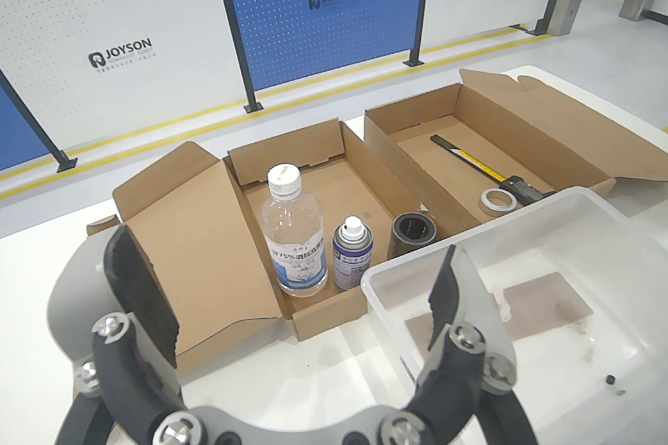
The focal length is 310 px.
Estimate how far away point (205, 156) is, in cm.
50.3
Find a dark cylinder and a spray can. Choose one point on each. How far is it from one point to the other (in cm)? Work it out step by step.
Dark cylinder: at (413, 230), depth ≈ 37.5 cm
Spray can: at (353, 239), depth ≈ 32.8 cm
Gap in the image plane ≈ 8.4 cm
Depth gap = 37.5 − 32.8 = 4.7 cm
Total distance = √(gap in the image plane² + depth gap²) = √(8.4² + 4.7²) = 9.6 cm
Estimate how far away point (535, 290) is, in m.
0.365
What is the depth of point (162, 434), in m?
0.060
